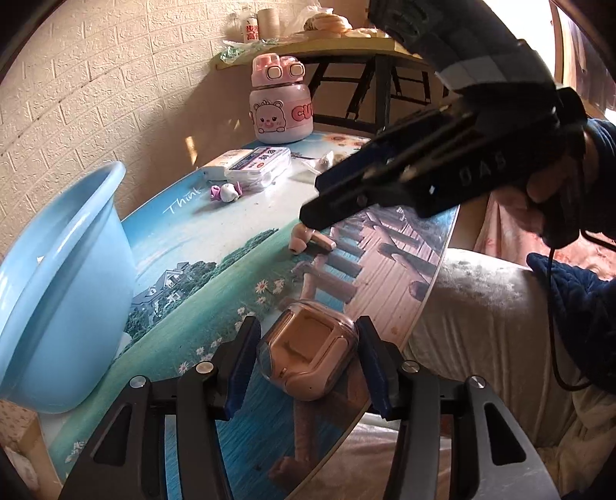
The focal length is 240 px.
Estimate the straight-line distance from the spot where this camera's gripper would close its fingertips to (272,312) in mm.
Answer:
25

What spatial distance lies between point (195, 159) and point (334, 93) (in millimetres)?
500

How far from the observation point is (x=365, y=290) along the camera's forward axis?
147mm

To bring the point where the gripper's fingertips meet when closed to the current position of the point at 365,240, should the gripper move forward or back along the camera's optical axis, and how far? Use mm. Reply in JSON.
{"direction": "forward", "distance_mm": 49}

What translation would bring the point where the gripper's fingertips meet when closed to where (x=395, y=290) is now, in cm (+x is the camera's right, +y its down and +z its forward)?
(5.7, -1.6, 1.4)

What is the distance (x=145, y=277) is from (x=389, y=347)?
0.199 m

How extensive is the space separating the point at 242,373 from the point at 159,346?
8.9 cm

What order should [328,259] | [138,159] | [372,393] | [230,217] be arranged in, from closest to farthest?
[372,393]
[328,259]
[230,217]
[138,159]

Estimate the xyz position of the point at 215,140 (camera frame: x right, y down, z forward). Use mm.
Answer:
(-317, -413, 691)

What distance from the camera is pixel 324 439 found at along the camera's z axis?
89 mm

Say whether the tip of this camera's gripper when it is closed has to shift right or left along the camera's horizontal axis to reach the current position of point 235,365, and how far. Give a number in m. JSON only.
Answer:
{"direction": "left", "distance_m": 0.027}

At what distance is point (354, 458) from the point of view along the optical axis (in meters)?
0.116

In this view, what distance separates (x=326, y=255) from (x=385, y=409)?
121mm

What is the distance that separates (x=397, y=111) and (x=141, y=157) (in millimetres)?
1344

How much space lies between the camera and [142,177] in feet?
1.828

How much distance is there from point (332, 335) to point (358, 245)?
0.092 m

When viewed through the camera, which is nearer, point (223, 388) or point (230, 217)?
point (223, 388)

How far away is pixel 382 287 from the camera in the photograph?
14.7cm

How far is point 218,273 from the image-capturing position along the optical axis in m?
0.170

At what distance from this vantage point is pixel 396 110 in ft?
3.763

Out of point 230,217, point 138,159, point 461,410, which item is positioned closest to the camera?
point 461,410

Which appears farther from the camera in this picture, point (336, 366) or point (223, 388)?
point (336, 366)

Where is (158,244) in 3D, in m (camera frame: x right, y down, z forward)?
(-0.152, -0.017, 0.206)

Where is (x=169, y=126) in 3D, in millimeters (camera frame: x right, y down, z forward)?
(-417, -408, 543)

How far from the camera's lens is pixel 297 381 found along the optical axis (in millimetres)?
89

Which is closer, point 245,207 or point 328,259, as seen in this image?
point 328,259

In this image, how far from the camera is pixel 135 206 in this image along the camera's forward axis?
579 millimetres
